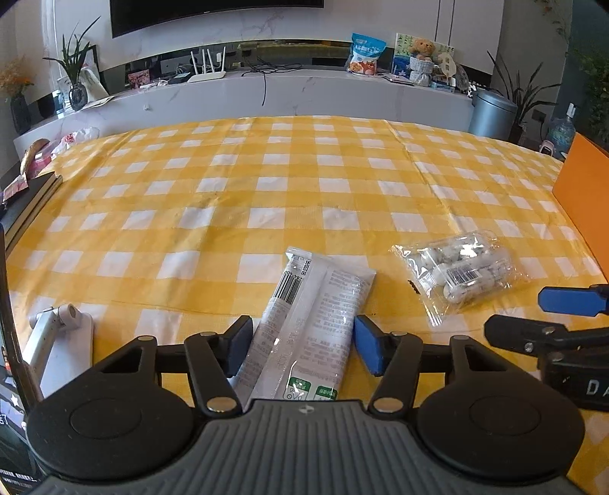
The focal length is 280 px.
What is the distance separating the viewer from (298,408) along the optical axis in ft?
0.197

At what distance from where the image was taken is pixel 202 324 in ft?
0.537

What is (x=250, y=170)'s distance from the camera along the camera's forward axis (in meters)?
0.296

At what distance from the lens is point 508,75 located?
126.2 cm

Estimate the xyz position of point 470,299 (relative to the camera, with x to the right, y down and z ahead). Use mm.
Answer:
(118, 33, 177)

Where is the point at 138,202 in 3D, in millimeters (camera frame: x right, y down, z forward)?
(-173, -54, 254)

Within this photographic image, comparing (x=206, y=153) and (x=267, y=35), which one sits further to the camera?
(x=267, y=35)

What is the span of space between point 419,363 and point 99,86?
204.2 centimetres

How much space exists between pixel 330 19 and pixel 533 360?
170.2 centimetres

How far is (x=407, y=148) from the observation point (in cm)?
35.7

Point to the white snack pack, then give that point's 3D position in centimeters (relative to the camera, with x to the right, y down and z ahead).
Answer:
(308, 324), at (0.2, 3.7, 14.5)

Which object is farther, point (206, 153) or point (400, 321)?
point (206, 153)

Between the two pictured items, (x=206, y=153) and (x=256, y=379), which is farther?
(x=206, y=153)

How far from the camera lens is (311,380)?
126 millimetres

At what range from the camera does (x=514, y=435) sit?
0.128 ft

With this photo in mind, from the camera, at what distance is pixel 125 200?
0.844ft

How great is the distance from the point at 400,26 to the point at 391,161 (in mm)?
1520

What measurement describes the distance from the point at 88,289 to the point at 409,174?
0.341 meters
